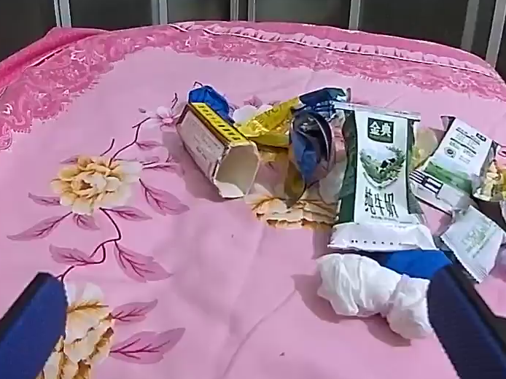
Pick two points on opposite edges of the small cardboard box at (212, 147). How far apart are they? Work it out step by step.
Physical size ≈ 5.3 cm
Opposite edges: (194, 161), (238, 128)
Size in the image = √((238 − 194)² + (161 − 128)²) = 55 px
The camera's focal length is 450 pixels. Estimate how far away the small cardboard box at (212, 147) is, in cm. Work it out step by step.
Distance from the camera = focal length × physical size ÷ size in the image = 450 × 5.3 ÷ 55 = 43.4 cm
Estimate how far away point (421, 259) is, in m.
0.31
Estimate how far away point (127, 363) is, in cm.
25.8
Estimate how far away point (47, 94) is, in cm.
58.6
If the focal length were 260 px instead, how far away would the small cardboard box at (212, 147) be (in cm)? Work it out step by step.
Distance from the camera = focal length × physical size ÷ size in the image = 260 × 5.3 ÷ 55 = 25.1 cm
